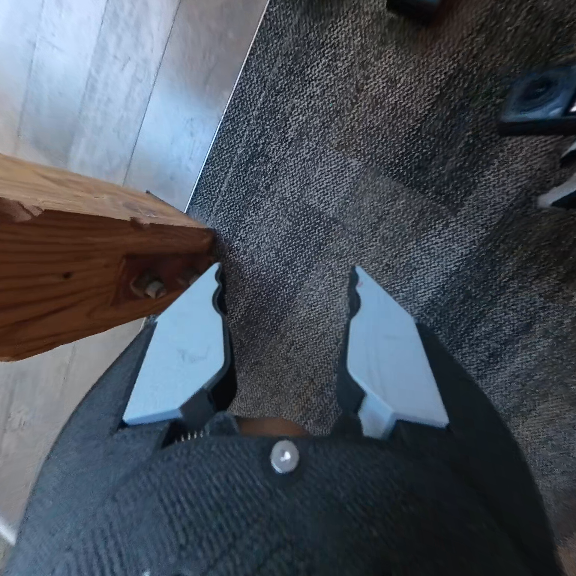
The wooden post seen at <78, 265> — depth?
27.4 cm
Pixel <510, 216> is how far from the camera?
39.5 cm
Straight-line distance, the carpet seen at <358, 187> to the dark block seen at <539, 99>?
22.7 cm
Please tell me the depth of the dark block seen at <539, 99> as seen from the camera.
20.7 cm
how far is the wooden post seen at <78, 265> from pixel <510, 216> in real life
62.1 cm
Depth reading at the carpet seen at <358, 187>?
41.3 cm
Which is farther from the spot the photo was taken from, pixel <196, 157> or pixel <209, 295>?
pixel <196, 157>
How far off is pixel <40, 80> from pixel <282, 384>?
89.1 cm
